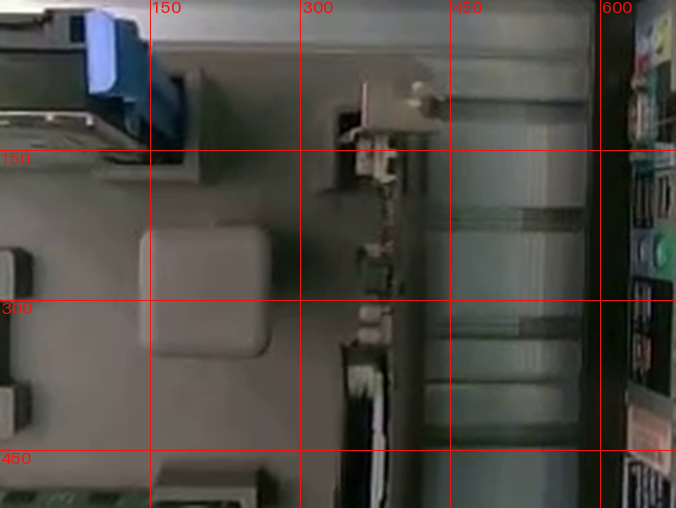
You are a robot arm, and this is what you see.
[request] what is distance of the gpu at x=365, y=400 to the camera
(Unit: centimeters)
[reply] 28.5 cm.
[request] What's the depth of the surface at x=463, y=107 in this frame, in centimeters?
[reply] 36.6 cm.
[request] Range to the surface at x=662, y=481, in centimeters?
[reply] 35.6 cm.
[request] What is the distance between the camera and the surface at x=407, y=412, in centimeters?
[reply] 36.4 cm.
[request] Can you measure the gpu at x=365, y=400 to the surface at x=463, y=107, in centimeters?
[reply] 13.0 cm.
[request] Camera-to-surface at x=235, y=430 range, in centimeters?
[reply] 35.9 cm.
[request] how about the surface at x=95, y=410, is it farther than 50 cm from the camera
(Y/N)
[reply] N.
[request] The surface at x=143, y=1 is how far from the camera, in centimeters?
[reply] 35.9 cm.
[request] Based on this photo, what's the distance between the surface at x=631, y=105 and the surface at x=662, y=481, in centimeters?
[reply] 13.3 cm.
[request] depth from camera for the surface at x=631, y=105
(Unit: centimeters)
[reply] 34.3 cm.
